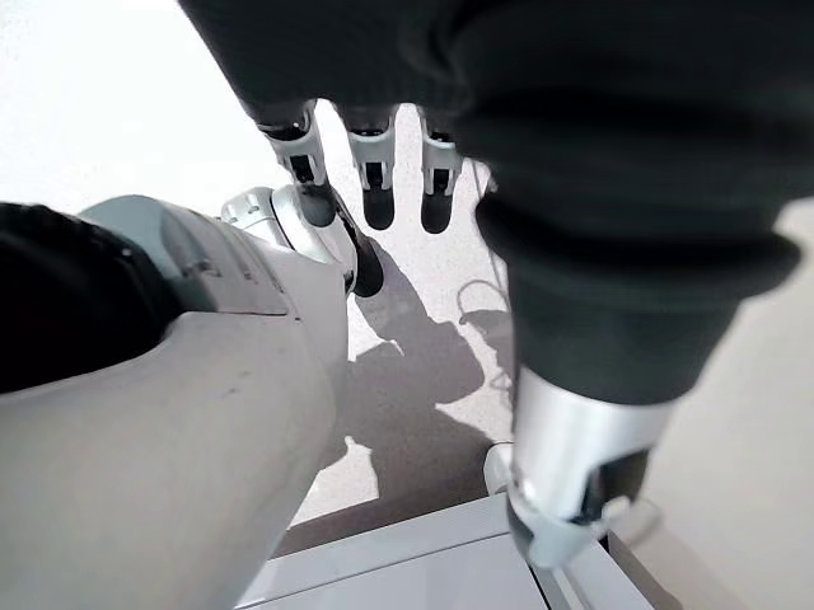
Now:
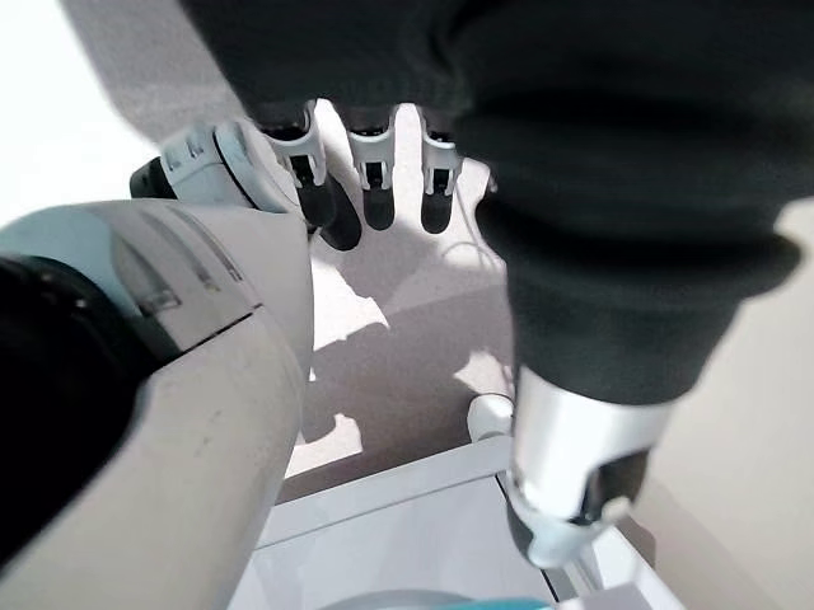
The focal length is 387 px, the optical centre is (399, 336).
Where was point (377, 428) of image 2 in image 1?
[391, 475]
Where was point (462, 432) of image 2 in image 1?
[478, 485]
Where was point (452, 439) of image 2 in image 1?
[468, 491]
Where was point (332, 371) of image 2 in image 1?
[349, 415]
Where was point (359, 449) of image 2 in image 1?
[374, 495]
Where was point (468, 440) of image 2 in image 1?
[485, 493]
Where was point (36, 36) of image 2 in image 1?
[95, 107]
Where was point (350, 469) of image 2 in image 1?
[364, 520]
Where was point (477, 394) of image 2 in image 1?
[493, 443]
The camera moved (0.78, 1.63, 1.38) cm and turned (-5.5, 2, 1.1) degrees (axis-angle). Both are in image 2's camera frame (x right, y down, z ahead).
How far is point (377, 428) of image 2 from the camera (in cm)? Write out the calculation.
In image 1: (391, 475)
Lens distortion: small
Without the rotation = (391, 475) rotated by (5.5, -2, -1.1) degrees = (380, 435)
Disparity in y = 435 - 428 = 7 px, too small to triangulate
Depth ≈ 79.3 cm
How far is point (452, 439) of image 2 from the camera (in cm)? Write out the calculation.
In image 1: (468, 491)
Lens distortion: small
Without the rotation = (468, 491) rotated by (5.5, -2, -1.1) degrees = (455, 447)
Disparity in y = 447 - 439 = 8 px, too small to triangulate
Depth ≈ 81.4 cm
